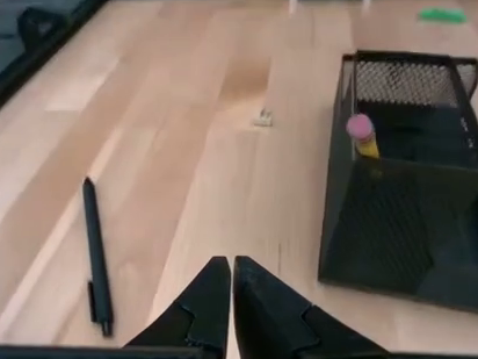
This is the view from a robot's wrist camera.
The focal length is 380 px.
<question>Which way should the organizer at pixel <431, 239> be pushed to move it toward the middle of the photo, right or left?</question>
<answer>left</answer>
<question>Should the camera swing left or right to carry the organizer at pixel <431, 239> away from the centre of the view?</question>
<answer>left</answer>
